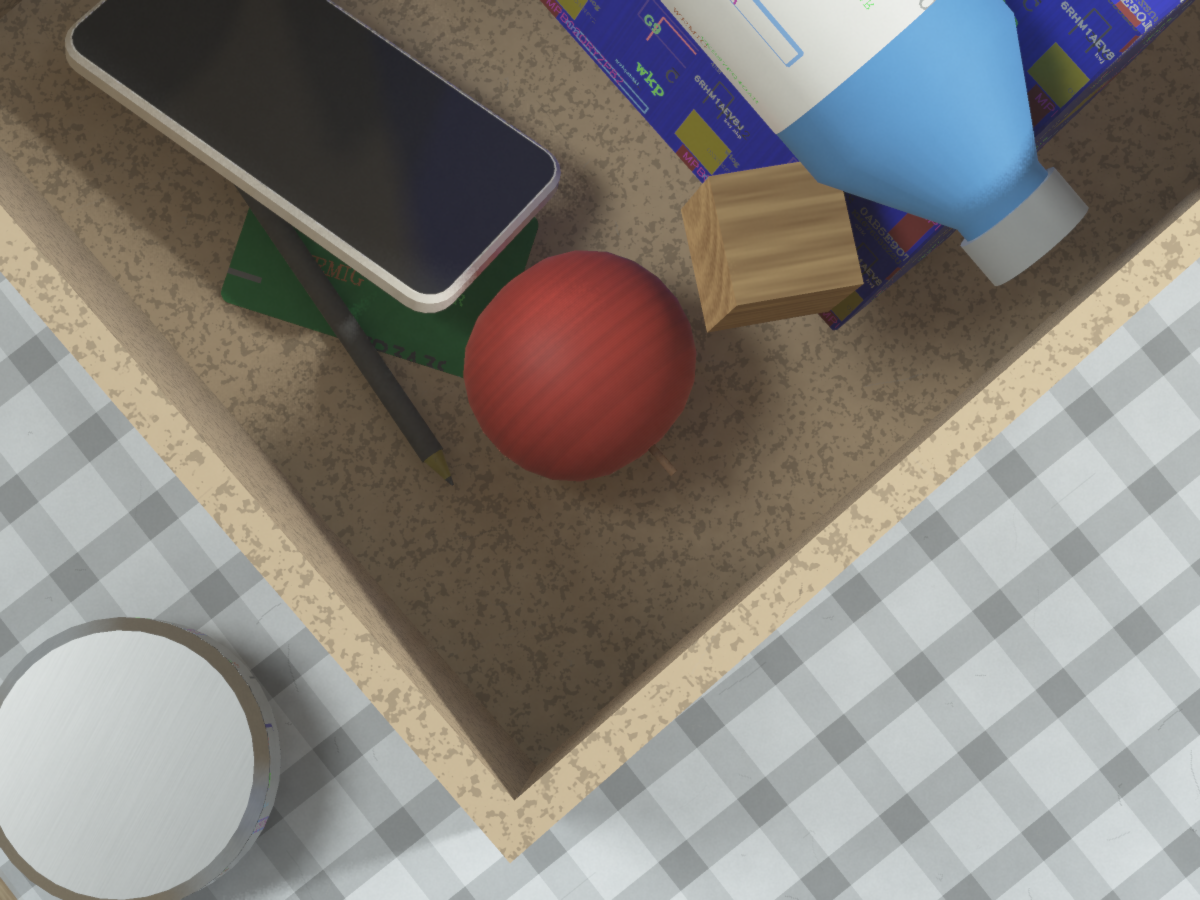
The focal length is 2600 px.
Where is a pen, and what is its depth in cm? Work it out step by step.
Position in the image: (351, 336)
Edge pixels: (261, 203), (452, 484)
Apparent size = sqrt((452 - 261)^2 + (484 - 203)^2) = 340 px
Real size: about 10.3 cm
Depth = focal length * real size / apparent size = 2600 * 10.3 / 340 = 78.8 cm
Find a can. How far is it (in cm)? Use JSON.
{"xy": [133, 761], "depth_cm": 74.8}
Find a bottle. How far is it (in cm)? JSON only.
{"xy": [901, 110], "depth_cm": 61.3}
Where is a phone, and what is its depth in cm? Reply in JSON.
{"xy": [326, 132], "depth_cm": 76.4}
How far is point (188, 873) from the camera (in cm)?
74.6
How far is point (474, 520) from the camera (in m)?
0.787
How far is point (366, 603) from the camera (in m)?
0.645
